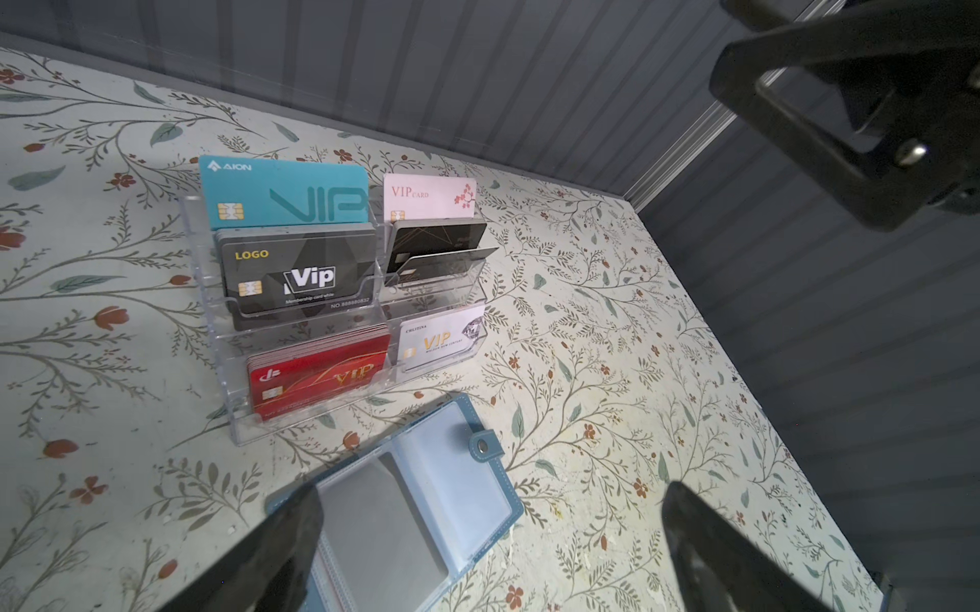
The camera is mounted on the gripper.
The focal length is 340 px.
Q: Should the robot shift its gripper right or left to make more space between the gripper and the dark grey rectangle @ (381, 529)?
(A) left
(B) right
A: (B) right
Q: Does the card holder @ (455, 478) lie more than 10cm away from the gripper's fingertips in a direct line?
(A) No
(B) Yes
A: (B) Yes
